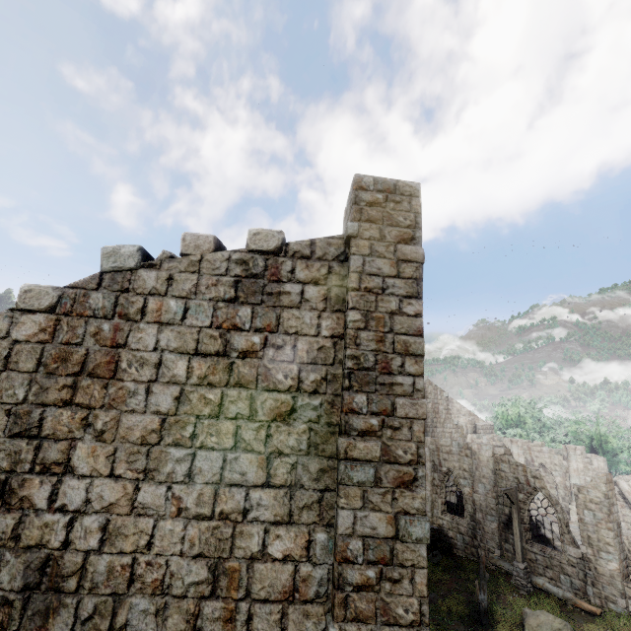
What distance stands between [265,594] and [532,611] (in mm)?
14786

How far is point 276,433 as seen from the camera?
4992 mm

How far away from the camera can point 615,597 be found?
14320mm

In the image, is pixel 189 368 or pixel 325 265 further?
pixel 325 265

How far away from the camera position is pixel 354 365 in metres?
5.06

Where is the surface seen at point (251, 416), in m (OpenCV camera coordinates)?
(-1.01, 1.61, 5.03)

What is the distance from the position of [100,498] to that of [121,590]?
123 cm

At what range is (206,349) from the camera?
206 inches

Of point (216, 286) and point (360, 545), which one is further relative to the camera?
point (216, 286)

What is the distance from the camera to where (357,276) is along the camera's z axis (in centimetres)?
544

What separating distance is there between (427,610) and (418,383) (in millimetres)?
3030

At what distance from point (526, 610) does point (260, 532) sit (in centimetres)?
1494

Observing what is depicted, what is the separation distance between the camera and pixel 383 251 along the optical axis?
5598mm

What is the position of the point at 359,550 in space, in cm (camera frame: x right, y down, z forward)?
(61, 330, 442)

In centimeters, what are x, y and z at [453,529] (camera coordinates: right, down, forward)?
(919, 1433, 2108)

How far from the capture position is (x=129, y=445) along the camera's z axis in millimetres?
4797

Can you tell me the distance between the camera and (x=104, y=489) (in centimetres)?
462

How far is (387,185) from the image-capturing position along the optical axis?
594 cm

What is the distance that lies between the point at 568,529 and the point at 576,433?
24708 millimetres

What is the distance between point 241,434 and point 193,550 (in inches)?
65.4

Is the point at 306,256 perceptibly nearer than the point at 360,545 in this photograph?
No
